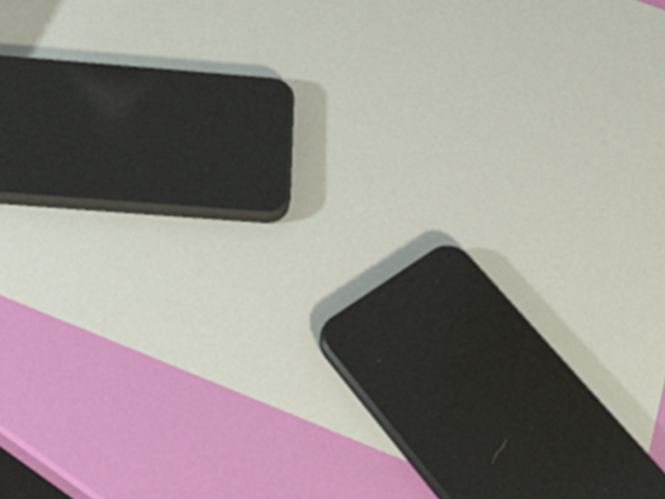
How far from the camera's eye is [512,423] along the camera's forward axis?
0.383 meters

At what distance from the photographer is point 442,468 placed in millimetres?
371

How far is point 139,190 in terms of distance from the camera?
16.12 inches

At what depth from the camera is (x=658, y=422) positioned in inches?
15.76

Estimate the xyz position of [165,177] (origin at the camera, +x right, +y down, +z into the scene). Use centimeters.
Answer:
(-6.8, -2.9, 41.4)

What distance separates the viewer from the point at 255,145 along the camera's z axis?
1.401ft

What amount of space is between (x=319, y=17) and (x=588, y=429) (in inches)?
8.72

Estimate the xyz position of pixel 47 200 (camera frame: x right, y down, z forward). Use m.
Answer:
(-0.114, -0.020, 0.404)

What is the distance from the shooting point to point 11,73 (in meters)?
0.428

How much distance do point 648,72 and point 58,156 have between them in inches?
10.77

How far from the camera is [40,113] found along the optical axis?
0.421m

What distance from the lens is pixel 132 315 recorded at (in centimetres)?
39.2

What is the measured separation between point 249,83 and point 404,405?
157 millimetres
